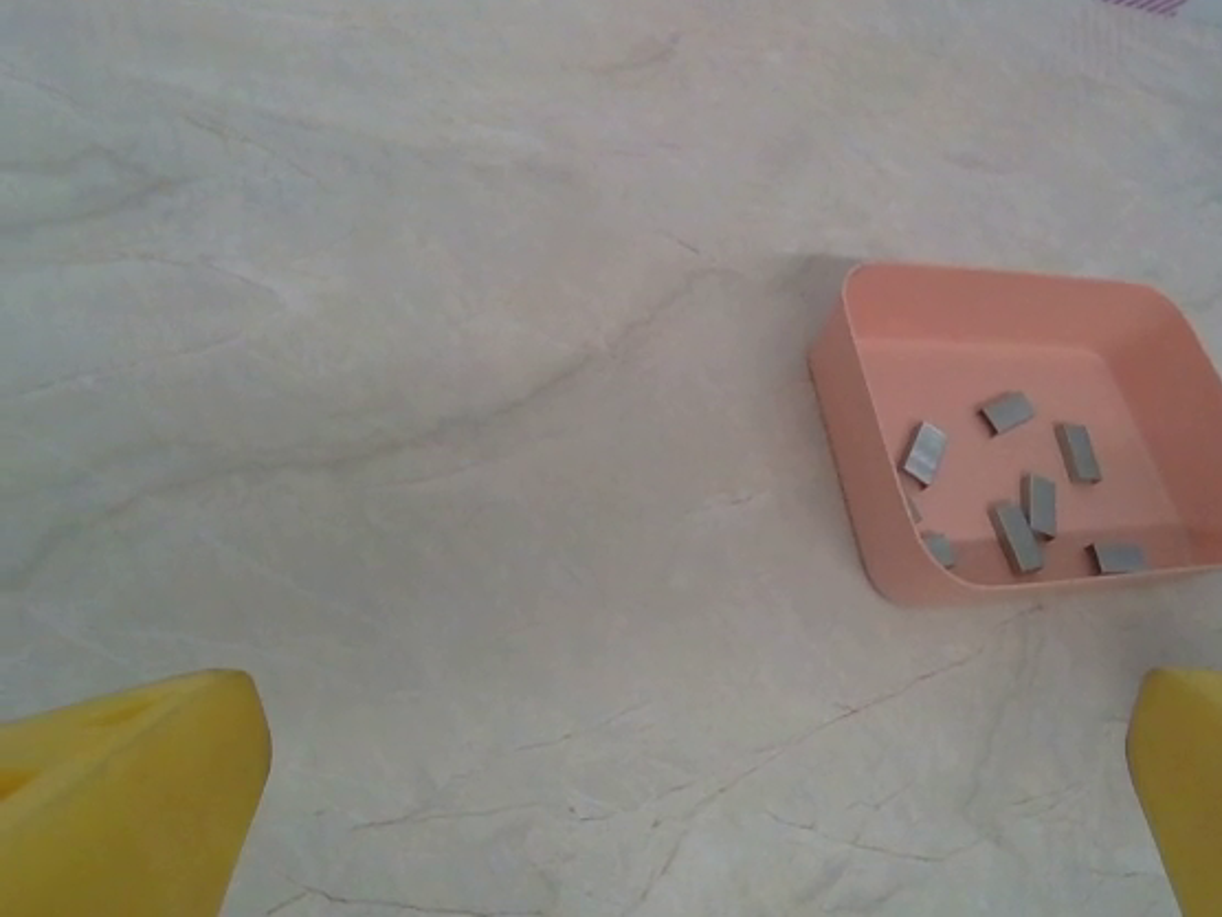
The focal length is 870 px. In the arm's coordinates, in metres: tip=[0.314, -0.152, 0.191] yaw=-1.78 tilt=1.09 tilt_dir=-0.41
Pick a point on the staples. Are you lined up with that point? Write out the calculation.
Staples: at (1018, 533)
Going straight down, the gripper lands at: (469, 873)
Gap right in the image: about 0.194 m
Gap up in the image: about 0.120 m
Image right, in the arm's axes = (cos(yaw), sin(yaw)) = (cos(-1.78), sin(-1.78)) = (-0.208, -0.978)
Image up, in the arm's axes = (-sin(yaw), cos(yaw)) = (0.978, -0.208)
Move = gap right * image right + gap up * image up = 0.194 * (-0.208, -0.978) + 0.120 * (0.978, -0.208) = (0.077, -0.215) m
Target = tip + move = (0.314, -0.152) + (0.077, -0.215) = (0.391, -0.367) m
Distance to move = sqrt(0.077^2 + (-0.215)^2) = 0.228 m
Lined up (within 0.02 m)? 0.228 >= 0.02, so no
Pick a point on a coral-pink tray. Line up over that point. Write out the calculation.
Coral-pink tray: at (1143, 388)
Going straight down, the gripper lands at: (469, 873)
Gap right in the image: about 0.279 m
Gap up in the image: about 0.201 m
Image right, in the arm's axes = (cos(yaw), sin(yaw)) = (cos(-1.78), sin(-1.78)) = (-0.208, -0.978)
Image up, in the arm's axes = (-sin(yaw), cos(yaw)) = (0.978, -0.208)
Move = gap right * image right + gap up * image up = 0.279 * (-0.208, -0.978) + 0.201 * (0.978, -0.208) = (0.139, -0.315) m
Target = tip + move = (0.314, -0.152) + (0.139, -0.315) = (0.453, -0.467) m
Distance to move = sqrt(0.139^2 + (-0.315)^2) = 0.344 m
Already lined up (within 0.02 m)? 0.344 >= 0.02, so no
